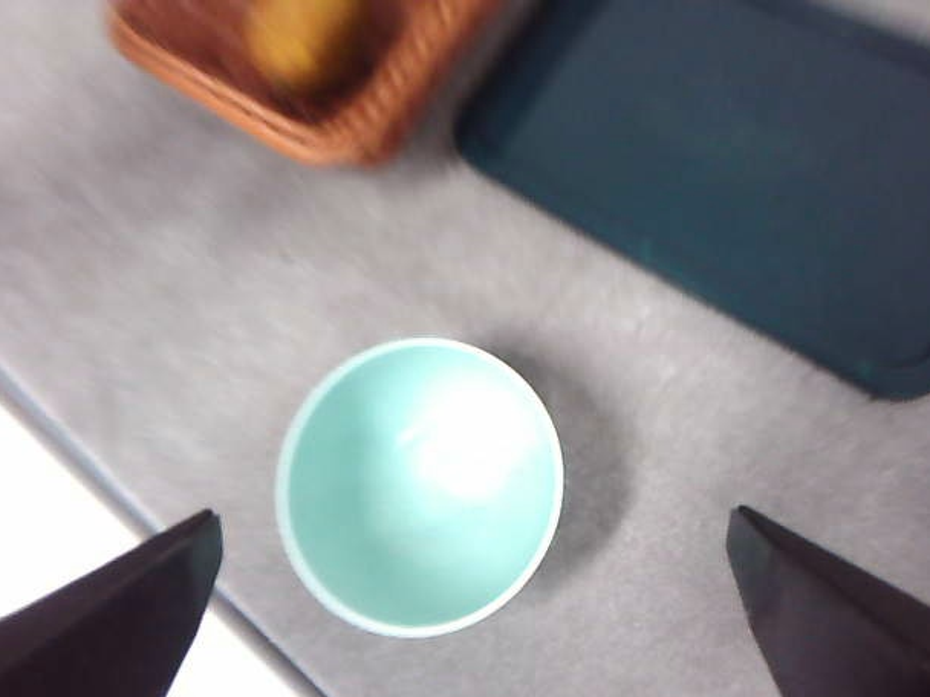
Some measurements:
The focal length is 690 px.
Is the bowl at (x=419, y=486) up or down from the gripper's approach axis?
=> It's down in the gripper's frame.
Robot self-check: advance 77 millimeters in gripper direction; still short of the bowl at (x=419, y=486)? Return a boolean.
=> true
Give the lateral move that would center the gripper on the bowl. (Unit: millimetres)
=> Roughly 27 millimeters to the left.
